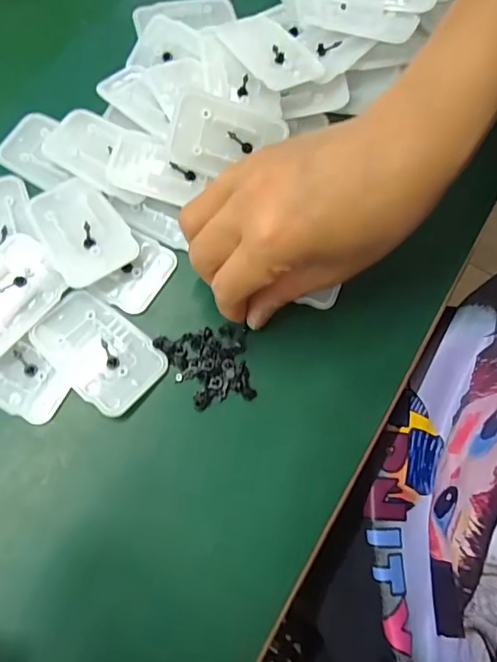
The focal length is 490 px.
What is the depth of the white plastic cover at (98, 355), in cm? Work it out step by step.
Edges: (54, 307), (143, 396)
Physical size ≈ 6.6 cm
Apparent size = √((143 - 54)² + (396 - 307)²) = 126 px
Distance = focal length × physical size / apparent size = 490 × 6.6 / 126 = 25.7 cm
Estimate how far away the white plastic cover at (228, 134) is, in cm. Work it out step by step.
Edges: (176, 105), (286, 139)
Physical size ≈ 6.7 cm
Apparent size = √((286 - 176)² + (139 - 105)²) = 115 px
Distance = focal length × physical size / apparent size = 490 × 6.7 / 115 = 28.5 cm
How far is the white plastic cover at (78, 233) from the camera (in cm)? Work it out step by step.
Edges: (56, 185), (107, 276)
Physical size ≈ 5.8 cm
Apparent size = √((107 - 56)² + (276 - 185)²) = 104 px
Distance = focal length × physical size / apparent size = 490 × 5.8 / 104 = 27.3 cm
